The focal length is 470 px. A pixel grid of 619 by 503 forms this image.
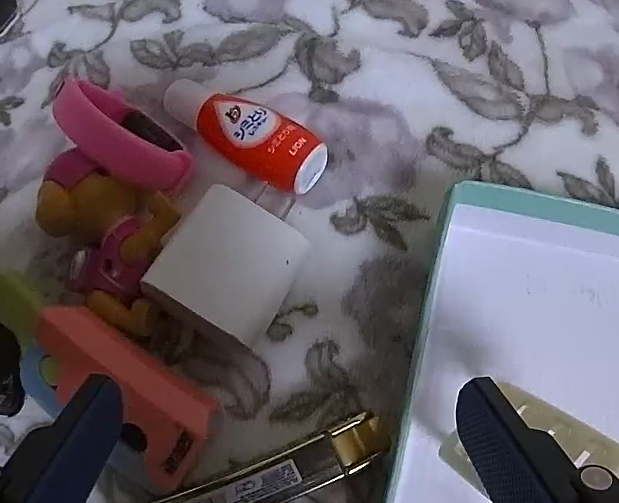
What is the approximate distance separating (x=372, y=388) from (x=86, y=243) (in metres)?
0.116

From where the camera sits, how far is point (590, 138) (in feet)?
0.615

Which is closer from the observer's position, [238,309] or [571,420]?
[571,420]

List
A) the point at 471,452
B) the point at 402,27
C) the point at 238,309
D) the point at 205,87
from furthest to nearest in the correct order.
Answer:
the point at 402,27
the point at 205,87
the point at 238,309
the point at 471,452

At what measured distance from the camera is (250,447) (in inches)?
5.98

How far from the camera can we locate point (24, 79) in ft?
0.724

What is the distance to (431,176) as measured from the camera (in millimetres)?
185

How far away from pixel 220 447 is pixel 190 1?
22.0cm

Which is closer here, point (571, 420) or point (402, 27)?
point (571, 420)

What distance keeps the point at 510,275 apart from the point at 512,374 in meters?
0.037

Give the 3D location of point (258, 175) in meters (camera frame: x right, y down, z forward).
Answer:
(-0.019, -0.029, 0.178)

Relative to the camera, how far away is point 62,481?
0.074 m

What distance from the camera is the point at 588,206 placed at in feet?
0.469

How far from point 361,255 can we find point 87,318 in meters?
0.100

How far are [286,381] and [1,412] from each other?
0.367 ft

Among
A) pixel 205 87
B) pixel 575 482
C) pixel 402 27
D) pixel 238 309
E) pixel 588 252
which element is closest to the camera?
pixel 575 482

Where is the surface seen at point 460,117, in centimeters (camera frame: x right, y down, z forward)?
(6.7, -5.9, 19.4)

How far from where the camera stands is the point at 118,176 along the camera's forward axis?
15.8 centimetres

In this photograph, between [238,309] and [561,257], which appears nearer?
[238,309]

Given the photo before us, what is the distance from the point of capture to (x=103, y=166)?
155 mm

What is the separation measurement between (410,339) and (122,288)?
0.337 ft

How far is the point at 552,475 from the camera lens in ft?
0.238

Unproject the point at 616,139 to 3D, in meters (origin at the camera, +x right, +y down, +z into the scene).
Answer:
(0.148, -0.053, 0.187)
